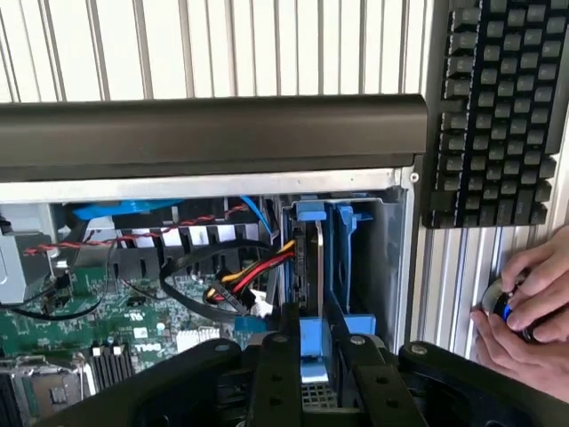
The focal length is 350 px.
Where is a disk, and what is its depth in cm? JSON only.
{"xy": [311, 266], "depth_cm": 21.5}
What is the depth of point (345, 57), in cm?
33.4
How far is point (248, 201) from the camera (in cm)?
23.9
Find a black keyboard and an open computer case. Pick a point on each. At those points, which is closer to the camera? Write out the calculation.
Black keyboard: pixel (499, 116), depth ≈ 31.9 cm
Open computer case: pixel (212, 134), depth ≈ 17.2 cm
Comparison: 17.2 < 31.9
Closer to the camera: open computer case
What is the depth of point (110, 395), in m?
0.078
